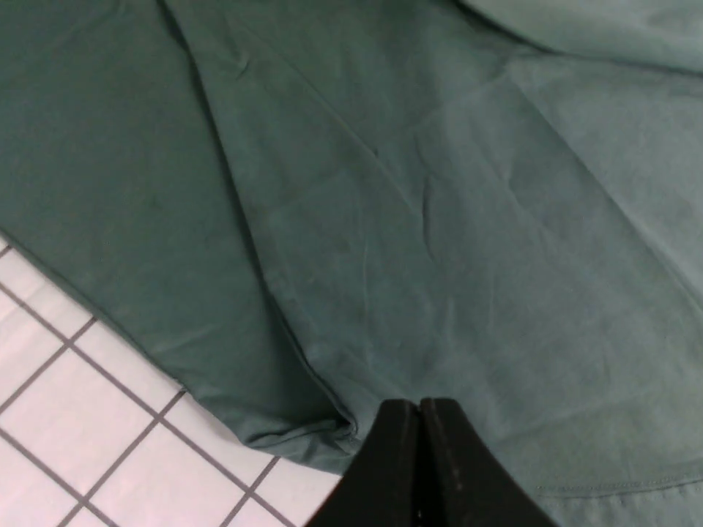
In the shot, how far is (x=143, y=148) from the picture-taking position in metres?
0.322

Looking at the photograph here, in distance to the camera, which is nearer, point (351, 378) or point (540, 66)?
point (351, 378)

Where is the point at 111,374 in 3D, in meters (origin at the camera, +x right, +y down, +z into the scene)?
(-0.100, 0.046, 0.286)

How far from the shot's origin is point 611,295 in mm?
343

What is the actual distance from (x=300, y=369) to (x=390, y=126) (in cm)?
14.0

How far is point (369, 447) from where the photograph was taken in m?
0.095

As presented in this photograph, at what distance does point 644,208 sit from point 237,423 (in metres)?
0.251

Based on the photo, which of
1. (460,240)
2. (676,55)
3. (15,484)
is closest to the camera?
(15,484)

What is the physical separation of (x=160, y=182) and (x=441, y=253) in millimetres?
138

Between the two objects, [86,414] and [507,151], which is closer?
[86,414]

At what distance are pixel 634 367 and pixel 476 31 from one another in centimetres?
21.2

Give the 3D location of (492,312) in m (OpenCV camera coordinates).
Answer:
(0.070, 0.025, 0.326)

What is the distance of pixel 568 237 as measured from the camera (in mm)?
352

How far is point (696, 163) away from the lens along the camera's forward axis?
390 mm

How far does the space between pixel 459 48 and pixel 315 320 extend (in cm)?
18.5

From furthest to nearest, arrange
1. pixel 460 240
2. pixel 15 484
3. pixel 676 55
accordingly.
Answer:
pixel 676 55 > pixel 460 240 > pixel 15 484

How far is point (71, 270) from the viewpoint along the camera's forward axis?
296mm

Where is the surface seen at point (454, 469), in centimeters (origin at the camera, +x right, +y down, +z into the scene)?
(1.4, 2.8, 8.7)

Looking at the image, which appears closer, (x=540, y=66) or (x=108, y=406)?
(x=108, y=406)

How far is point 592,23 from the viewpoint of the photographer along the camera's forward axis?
0.413 meters

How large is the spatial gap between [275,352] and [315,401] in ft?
0.092

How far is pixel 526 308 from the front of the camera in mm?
330

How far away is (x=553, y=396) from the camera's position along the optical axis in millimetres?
315
